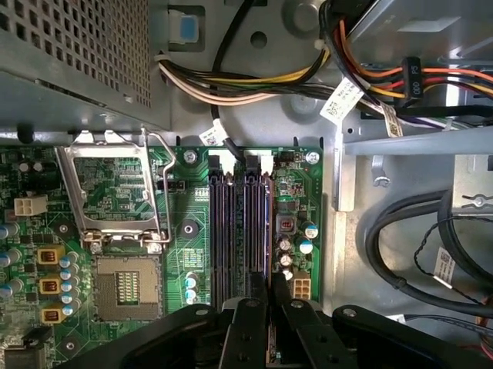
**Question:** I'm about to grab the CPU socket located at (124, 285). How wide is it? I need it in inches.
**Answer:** 1.6

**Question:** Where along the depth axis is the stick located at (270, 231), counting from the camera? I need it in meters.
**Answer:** 0.167

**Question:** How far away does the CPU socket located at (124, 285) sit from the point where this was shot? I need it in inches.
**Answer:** 7.3

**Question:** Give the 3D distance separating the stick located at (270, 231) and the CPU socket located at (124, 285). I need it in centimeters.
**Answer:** 9.7

